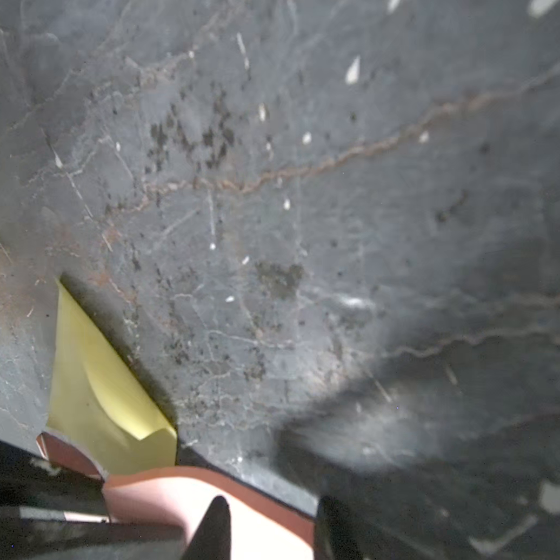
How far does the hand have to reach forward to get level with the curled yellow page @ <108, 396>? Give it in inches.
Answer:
2.0 in in the pointing direction.
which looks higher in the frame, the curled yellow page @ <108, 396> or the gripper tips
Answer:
The curled yellow page @ <108, 396> is higher in the frame.
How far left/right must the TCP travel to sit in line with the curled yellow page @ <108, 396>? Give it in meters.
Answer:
My estimate is 0.068 m to the left.
